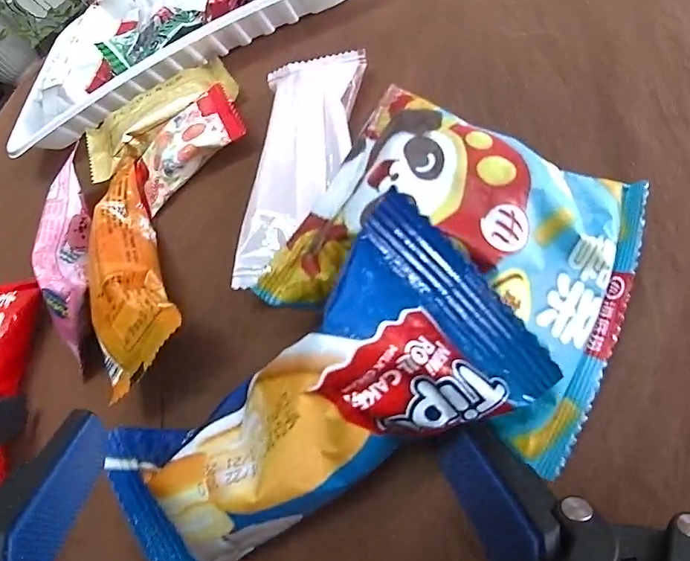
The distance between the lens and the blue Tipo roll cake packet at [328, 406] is 101 millimeters.
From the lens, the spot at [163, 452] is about 117 millimeters away.
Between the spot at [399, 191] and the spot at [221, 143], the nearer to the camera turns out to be the spot at [399, 191].
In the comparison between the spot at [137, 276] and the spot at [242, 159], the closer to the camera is the spot at [137, 276].
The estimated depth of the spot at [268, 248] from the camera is 155 millimeters.
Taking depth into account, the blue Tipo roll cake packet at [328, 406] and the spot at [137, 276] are 97 millimeters apart.
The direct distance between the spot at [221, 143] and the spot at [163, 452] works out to 133 millimeters.
